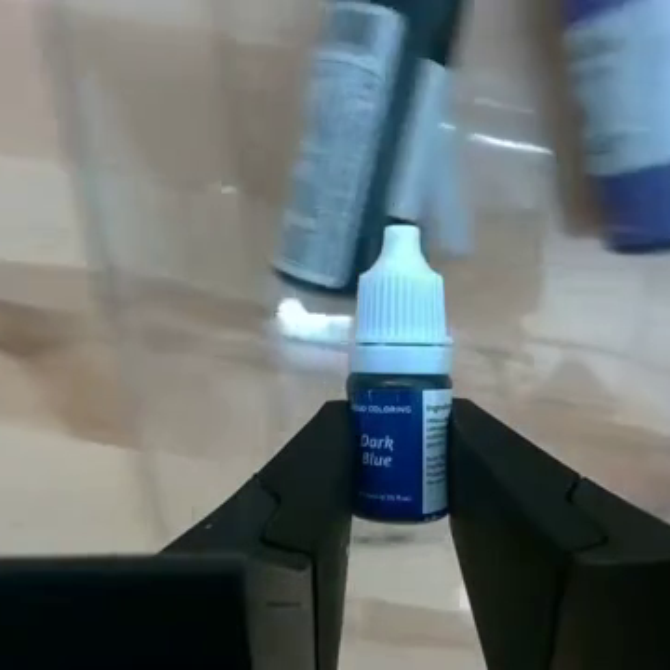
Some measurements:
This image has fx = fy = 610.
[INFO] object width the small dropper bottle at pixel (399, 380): 1.6cm
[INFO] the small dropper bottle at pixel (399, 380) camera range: 9.5cm
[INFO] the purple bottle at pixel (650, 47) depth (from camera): 13.9cm
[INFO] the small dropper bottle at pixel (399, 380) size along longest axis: 4.9cm
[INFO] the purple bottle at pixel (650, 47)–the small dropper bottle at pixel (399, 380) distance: 10.5cm
